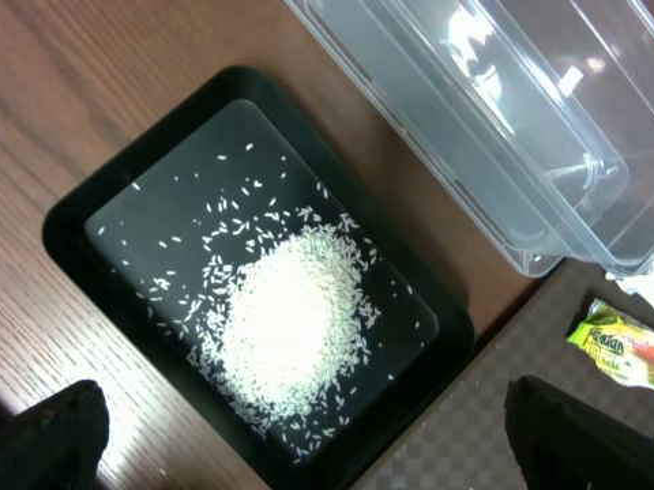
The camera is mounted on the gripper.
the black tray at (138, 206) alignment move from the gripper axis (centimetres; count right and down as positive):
[-12.2, 4.5]
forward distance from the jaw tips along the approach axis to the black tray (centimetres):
23.5
